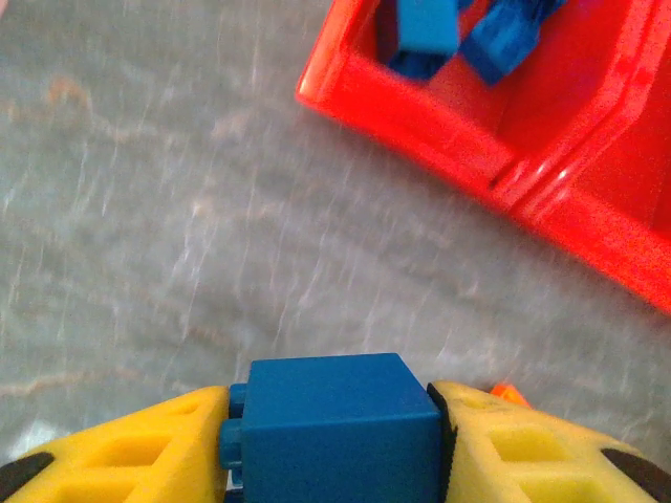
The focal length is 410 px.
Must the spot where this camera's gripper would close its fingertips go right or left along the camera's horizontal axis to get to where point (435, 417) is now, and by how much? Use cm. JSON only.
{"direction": "right", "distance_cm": 1.9}

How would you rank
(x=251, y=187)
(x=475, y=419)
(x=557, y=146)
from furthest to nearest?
1. (x=251, y=187)
2. (x=557, y=146)
3. (x=475, y=419)

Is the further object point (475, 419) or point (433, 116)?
point (433, 116)

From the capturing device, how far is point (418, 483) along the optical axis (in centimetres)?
8.0

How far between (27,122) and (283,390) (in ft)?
0.60

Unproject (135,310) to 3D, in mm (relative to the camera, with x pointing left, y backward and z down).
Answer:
(90, -190, 27)

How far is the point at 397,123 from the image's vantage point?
191mm

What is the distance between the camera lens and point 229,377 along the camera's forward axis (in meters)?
0.20

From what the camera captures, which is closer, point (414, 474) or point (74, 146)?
point (414, 474)

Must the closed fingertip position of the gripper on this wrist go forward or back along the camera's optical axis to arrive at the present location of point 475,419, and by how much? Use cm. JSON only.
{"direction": "back", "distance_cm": 2.2}

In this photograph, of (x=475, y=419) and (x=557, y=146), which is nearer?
(x=475, y=419)

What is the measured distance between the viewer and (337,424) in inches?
3.07

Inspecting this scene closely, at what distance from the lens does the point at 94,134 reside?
193 mm

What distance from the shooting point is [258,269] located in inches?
8.04

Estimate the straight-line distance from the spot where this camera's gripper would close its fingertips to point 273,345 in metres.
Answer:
0.11

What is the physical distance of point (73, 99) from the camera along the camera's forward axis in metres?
0.19

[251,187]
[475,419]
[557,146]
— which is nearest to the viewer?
[475,419]

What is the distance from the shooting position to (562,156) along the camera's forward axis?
18.3cm

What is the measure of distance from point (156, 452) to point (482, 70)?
0.24m

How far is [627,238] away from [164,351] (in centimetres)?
23.4

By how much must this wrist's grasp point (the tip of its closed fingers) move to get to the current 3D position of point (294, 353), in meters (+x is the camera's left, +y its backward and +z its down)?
(0.019, -0.111, 0.015)

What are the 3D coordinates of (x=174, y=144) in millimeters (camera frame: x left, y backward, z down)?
(76, -201, -53)

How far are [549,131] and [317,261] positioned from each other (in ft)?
0.41

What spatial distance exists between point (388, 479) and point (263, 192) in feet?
0.51

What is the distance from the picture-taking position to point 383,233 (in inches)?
8.71

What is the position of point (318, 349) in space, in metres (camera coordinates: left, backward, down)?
(0.006, -0.207, 0.049)

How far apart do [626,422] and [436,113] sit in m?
0.22
